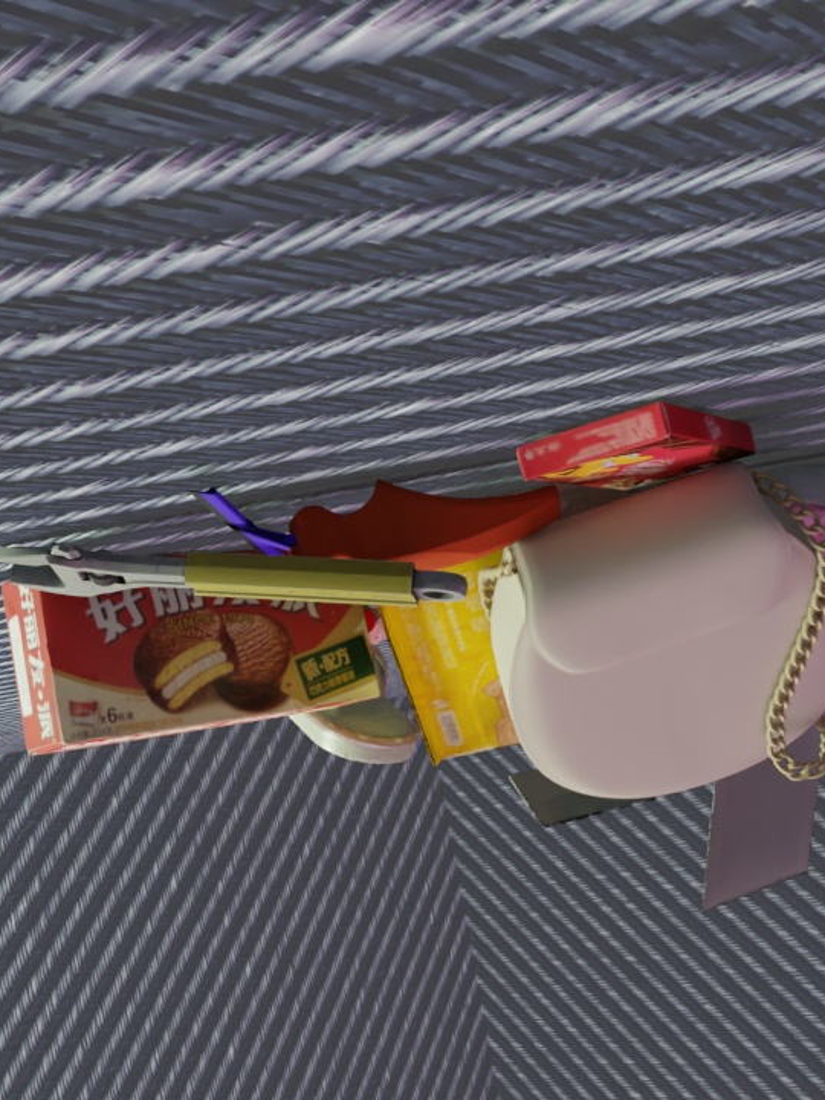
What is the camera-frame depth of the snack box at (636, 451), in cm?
78.6
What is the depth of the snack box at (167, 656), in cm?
92.7
